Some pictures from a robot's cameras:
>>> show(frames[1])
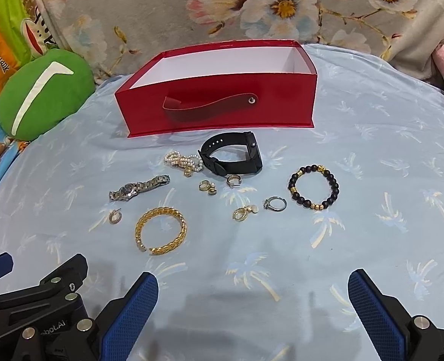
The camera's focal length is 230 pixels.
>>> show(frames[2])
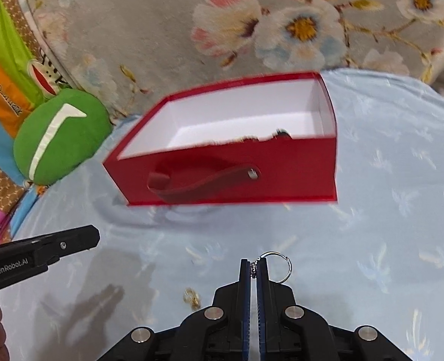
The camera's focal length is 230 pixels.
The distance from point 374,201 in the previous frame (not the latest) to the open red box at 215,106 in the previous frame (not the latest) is 25 cm.
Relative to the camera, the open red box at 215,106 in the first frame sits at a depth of 33 cm.
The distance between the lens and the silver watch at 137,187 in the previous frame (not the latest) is 30 cm.
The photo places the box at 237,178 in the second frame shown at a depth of 28 cm.
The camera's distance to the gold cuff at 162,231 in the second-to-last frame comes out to 25 cm.
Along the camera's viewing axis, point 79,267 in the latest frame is 30 cm out.
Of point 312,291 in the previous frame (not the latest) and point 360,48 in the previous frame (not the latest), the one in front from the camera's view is point 312,291 in the previous frame (not the latest).
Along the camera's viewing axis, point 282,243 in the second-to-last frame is 22 cm out.
